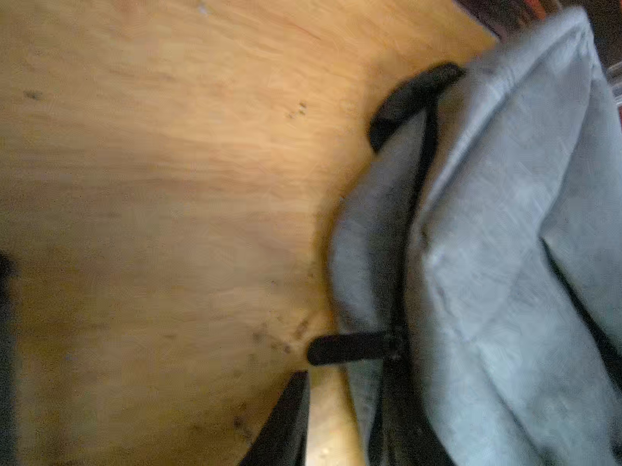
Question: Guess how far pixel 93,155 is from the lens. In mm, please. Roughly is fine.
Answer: 79mm.

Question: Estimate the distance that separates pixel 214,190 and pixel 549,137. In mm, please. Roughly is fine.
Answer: 144mm.

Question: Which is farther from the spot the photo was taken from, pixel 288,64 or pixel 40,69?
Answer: Pixel 288,64.

